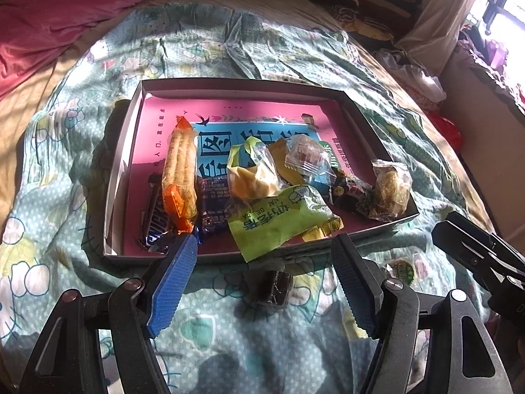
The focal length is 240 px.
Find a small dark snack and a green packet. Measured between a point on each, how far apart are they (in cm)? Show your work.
Small dark snack: at (274, 288), depth ≈ 16.8 cm
Green packet: at (279, 220), depth ≈ 17.2 cm
Offset in the image plane ≈ 5.4 cm
Depth offset = 17.2 − 16.8 = 0.4 cm
Straight-line distance = √(offset in the image plane² + depth offset²) = √(5.4² + 0.4²) = 5.4 cm
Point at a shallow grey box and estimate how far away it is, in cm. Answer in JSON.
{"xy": [232, 86], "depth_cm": 30.7}
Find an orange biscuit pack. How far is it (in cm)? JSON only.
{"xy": [179, 176], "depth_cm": 16.1}
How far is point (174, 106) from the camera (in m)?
0.28
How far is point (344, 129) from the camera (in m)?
0.33
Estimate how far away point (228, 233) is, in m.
0.19
